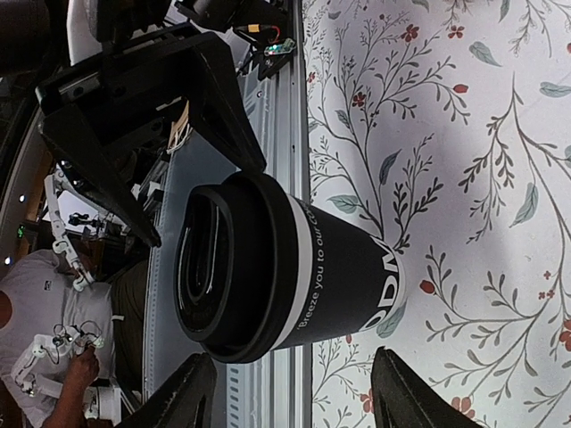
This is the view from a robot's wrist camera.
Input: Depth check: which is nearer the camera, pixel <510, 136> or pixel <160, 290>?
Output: pixel <510, 136>
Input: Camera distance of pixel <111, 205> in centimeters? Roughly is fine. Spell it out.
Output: thirteen centimetres
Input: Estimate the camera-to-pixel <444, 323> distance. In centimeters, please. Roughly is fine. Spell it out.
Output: fifteen centimetres
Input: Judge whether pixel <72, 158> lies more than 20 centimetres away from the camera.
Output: no
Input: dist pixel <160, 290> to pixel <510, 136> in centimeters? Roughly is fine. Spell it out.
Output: sixty-two centimetres
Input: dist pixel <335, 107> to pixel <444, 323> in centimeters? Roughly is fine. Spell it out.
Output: twenty-one centimetres
